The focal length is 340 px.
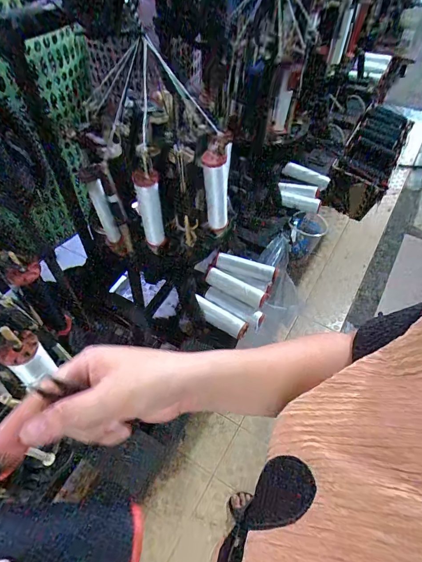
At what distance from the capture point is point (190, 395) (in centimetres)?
27.2

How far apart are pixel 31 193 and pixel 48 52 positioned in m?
0.241

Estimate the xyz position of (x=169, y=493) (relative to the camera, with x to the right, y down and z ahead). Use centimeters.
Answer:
(-14.5, 73.5, 116.8)

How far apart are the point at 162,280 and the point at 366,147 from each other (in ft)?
2.830

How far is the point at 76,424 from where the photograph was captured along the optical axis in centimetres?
22.7

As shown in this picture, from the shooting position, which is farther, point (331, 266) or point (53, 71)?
point (331, 266)

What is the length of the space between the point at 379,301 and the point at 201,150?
1.226 metres

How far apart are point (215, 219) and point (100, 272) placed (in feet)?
0.855

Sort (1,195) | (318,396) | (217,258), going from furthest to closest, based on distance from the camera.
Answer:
(217,258), (1,195), (318,396)

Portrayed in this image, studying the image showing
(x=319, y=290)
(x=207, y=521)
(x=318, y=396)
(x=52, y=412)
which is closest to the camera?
(x=52, y=412)

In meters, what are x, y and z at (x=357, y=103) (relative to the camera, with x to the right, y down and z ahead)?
(0.500, -0.608, 1.168)

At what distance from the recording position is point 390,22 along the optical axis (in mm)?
975

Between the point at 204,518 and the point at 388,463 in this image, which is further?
the point at 204,518

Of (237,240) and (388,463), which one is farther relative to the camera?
(237,240)

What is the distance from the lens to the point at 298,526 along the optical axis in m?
0.212

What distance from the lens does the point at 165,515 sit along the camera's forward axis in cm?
112.4

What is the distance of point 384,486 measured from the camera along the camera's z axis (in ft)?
0.605

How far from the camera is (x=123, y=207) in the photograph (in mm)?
570

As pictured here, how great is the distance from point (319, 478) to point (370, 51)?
122.5 cm

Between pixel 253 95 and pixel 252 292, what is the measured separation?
0.439m

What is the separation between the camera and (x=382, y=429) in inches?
8.26

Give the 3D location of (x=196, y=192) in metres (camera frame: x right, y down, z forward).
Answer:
(-0.026, -0.156, 0.597)

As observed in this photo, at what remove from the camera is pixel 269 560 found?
21.1 centimetres
